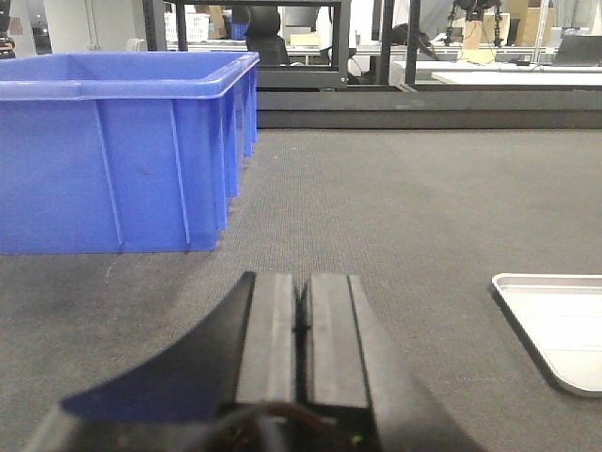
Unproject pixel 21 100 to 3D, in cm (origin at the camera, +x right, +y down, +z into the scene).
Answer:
(-22.5, -8.8, 39.2)

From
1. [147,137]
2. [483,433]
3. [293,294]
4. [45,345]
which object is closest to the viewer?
[293,294]

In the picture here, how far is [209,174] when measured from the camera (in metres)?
0.432

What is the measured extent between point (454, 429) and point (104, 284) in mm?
389

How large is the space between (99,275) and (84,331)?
87 millimetres

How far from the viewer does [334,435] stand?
71 millimetres

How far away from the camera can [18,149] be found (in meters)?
0.416

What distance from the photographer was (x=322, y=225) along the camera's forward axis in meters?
0.536

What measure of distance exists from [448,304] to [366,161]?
1.457 feet

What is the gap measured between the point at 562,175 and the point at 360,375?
0.769m

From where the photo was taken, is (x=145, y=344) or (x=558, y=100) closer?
(x=145, y=344)

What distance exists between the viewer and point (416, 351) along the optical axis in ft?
1.079

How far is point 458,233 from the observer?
0.522m

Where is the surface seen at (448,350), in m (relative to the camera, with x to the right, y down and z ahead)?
(0.111, 0.102, 0.329)

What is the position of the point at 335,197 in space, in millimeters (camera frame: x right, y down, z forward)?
(61, -11, 627)

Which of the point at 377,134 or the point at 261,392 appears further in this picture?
the point at 377,134

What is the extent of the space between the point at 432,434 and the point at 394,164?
0.741 meters

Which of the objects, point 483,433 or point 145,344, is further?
point 145,344

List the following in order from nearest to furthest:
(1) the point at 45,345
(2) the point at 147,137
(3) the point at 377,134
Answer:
1. (1) the point at 45,345
2. (2) the point at 147,137
3. (3) the point at 377,134

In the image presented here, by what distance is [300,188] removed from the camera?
2.164ft

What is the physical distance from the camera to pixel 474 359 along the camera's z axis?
0.321m

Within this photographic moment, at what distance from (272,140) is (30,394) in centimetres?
70.2

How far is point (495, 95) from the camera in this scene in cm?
103.8
